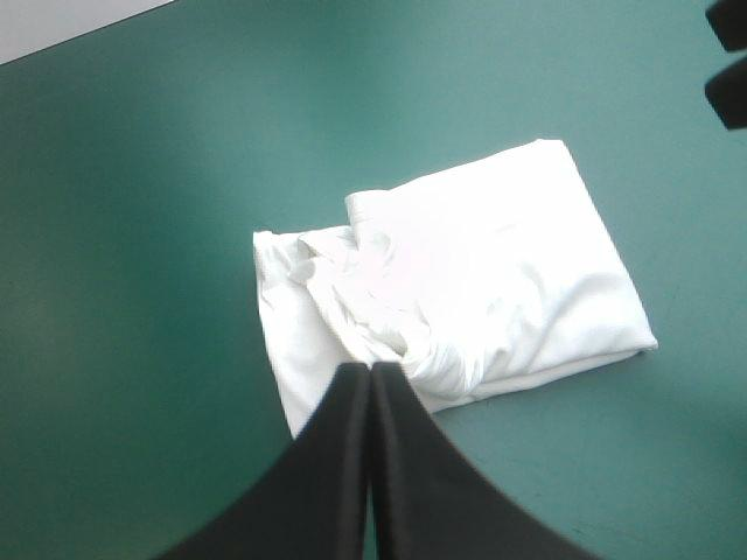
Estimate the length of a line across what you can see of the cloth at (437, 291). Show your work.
True size ~ 26.9 cm
Edges: (266, 341), (612, 241)
Apparent size = sqrt((612 - 266)**2 + (341 - 241)**2) = 360 px
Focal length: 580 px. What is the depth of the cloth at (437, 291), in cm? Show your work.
Distance from the camera = focal length * true size / apparent size = 580 * 26.9 / 360 = 43.3 cm
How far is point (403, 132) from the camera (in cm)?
48.8
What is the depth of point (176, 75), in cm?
51.5
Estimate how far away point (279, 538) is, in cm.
6.1
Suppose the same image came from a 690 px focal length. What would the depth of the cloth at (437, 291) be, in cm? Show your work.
Distance from the camera = focal length * true size / apparent size = 690 * 26.9 / 360 = 51.6 cm
